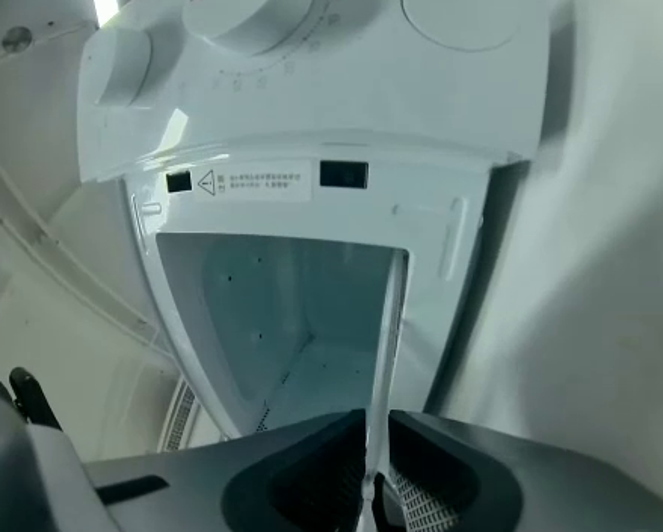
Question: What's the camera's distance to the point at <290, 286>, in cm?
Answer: 40.7 cm

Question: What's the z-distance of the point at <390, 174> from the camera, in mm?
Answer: 94 mm

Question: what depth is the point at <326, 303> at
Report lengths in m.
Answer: 0.426 m

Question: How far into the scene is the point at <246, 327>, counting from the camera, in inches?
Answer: 11.8 in

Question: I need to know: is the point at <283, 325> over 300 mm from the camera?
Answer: Yes

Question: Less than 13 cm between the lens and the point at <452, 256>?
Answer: Yes

